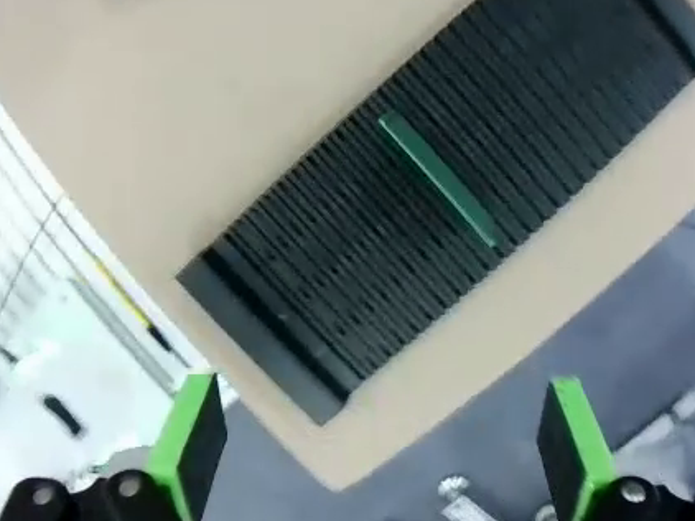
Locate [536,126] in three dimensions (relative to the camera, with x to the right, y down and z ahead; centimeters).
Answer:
(15.6, -11.0, 46.1)

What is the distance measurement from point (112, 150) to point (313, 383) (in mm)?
273

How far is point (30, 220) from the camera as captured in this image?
656 mm

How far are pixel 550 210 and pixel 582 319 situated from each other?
1069 mm

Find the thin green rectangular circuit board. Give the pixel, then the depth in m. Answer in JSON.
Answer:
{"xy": [438, 185], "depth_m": 0.455}

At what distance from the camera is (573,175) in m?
0.466

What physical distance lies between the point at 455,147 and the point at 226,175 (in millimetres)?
197

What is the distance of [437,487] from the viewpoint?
1507 millimetres

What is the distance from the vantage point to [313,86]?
1.590ft

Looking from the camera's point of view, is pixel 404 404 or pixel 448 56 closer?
pixel 448 56

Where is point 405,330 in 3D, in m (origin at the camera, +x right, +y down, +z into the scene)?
(0.049, 0.060, 0.497)

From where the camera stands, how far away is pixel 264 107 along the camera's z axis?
0.490 meters

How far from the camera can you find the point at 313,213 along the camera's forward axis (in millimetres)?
482

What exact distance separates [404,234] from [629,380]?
4.129 ft

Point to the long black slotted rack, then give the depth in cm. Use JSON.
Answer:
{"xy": [595, 61], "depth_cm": 44.8}

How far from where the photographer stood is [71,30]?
0.482 m

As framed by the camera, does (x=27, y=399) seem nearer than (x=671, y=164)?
No

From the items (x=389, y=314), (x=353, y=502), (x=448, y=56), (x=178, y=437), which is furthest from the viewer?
(x=353, y=502)

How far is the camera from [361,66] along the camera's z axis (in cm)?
48.0
